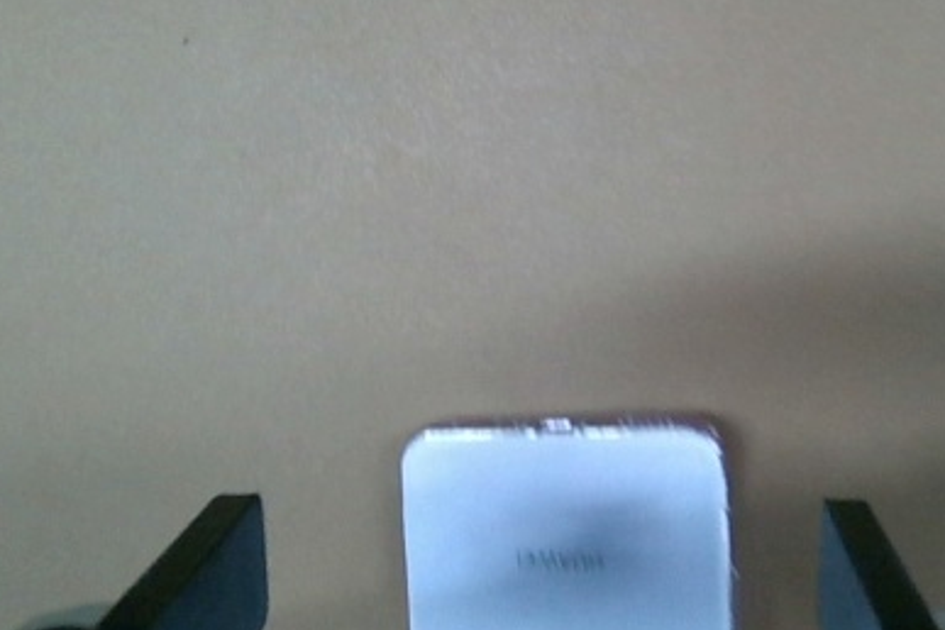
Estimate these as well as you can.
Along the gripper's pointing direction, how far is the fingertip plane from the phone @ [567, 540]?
~43 millimeters

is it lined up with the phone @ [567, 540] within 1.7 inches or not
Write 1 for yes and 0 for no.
1

